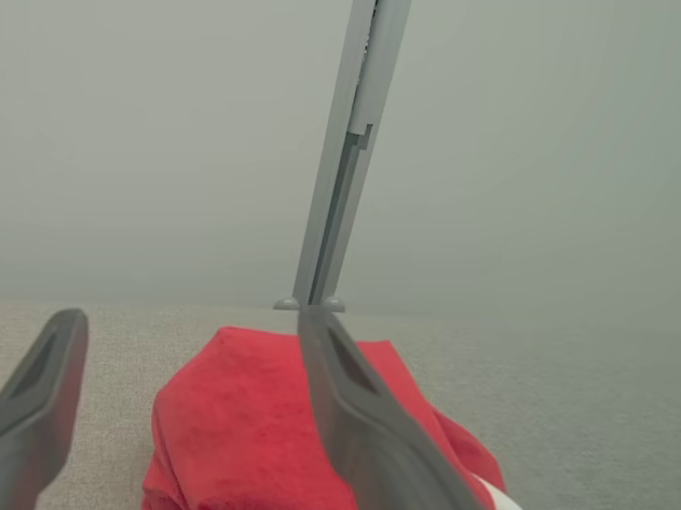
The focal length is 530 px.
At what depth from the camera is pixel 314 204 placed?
0.75m

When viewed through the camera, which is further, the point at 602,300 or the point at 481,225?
the point at 602,300

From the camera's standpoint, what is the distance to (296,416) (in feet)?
0.63

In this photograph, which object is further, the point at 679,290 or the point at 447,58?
the point at 679,290

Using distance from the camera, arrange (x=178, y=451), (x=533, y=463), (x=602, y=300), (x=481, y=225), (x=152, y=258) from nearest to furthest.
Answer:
1. (x=178, y=451)
2. (x=533, y=463)
3. (x=152, y=258)
4. (x=481, y=225)
5. (x=602, y=300)

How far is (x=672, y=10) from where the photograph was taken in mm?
817

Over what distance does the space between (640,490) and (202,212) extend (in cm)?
53.1

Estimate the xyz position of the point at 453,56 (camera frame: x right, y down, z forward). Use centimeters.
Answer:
(13.8, -25.2, 74.2)

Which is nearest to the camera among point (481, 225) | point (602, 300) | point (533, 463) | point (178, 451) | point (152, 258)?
point (178, 451)

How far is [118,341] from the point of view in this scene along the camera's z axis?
0.36m

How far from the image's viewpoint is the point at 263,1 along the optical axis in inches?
24.54

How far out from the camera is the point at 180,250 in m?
0.70

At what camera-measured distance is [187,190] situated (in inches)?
26.43

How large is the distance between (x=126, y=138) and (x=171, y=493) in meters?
0.52

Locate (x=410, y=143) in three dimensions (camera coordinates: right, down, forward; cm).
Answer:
(9.0, -14.9, 77.1)

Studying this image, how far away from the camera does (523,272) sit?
920mm

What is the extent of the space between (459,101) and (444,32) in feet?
0.30

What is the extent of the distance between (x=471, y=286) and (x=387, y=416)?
84.3 centimetres

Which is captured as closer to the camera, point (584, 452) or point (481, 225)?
point (584, 452)

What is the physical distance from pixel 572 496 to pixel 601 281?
72.5 cm

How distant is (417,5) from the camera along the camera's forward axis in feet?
2.30

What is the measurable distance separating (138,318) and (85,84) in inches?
12.96

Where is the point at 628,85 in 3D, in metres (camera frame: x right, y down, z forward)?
(0.382, -0.229, 0.843)
